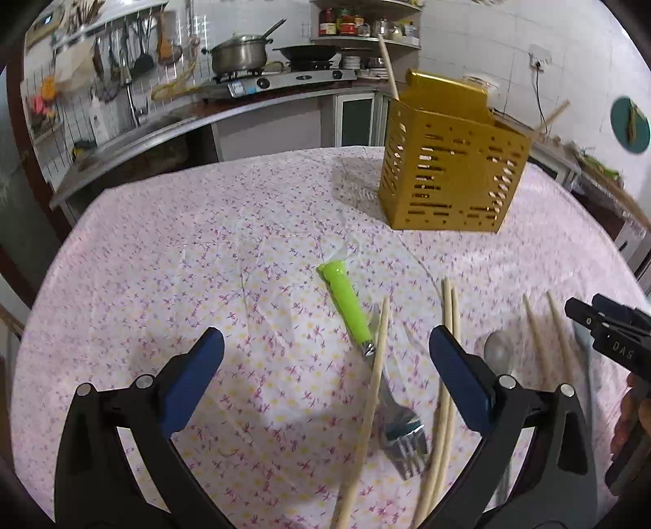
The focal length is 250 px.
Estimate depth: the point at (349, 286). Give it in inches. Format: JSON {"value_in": 7.8}
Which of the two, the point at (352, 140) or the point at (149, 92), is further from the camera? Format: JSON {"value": "point at (352, 140)"}
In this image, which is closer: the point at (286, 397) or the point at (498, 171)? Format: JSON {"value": "point at (286, 397)"}
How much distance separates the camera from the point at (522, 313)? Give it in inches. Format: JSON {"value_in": 7.2}
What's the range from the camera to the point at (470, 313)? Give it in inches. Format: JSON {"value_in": 7.4}
